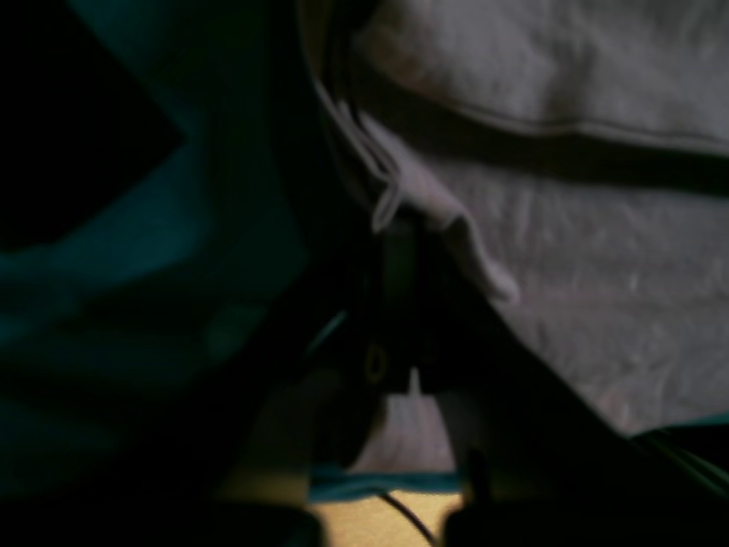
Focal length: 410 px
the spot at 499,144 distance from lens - 0.107 m
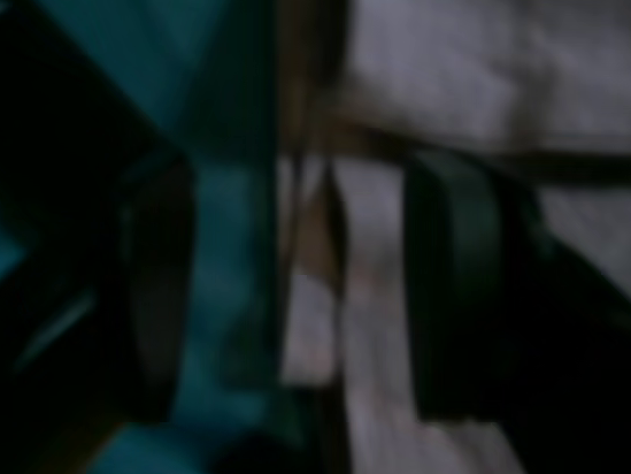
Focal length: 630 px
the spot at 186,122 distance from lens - 0.184 m
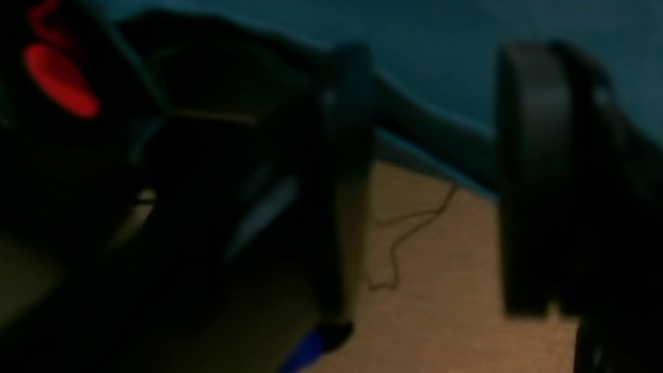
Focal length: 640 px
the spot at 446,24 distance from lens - 0.177 m
